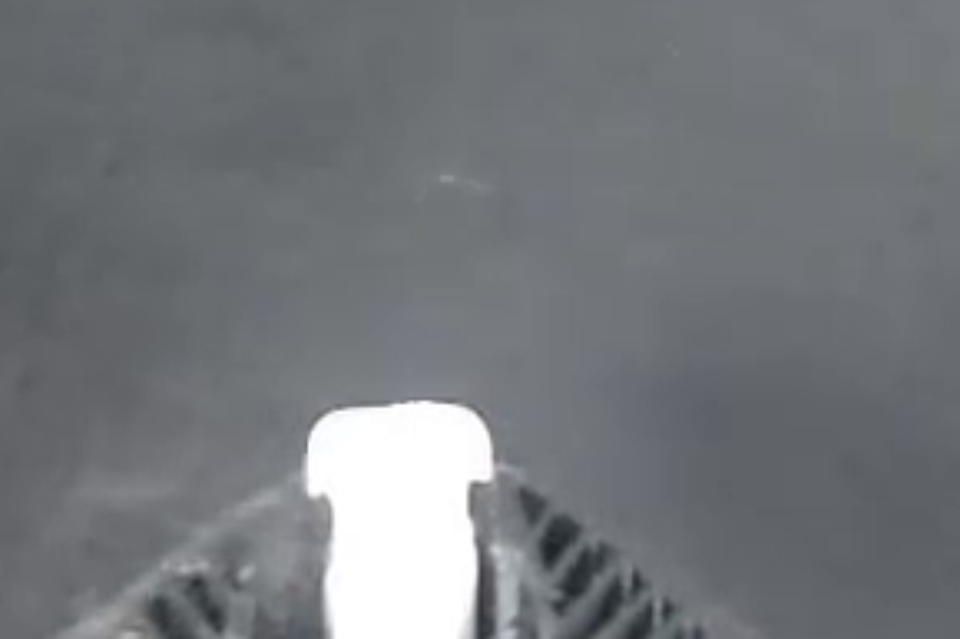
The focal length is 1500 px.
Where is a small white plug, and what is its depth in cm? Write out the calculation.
Pixel: (398, 465)
Endpoints: (326, 592), (475, 592)
Size in the image = 475 - 326 = 149 px
Physical size ≈ 1.2 cm
Distance from the camera = focal length * physical size / size in the image = 1500 * 1.2 / 149 = 12.1 cm
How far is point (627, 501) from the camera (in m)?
0.201
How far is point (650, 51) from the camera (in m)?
0.206
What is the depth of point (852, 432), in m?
0.205
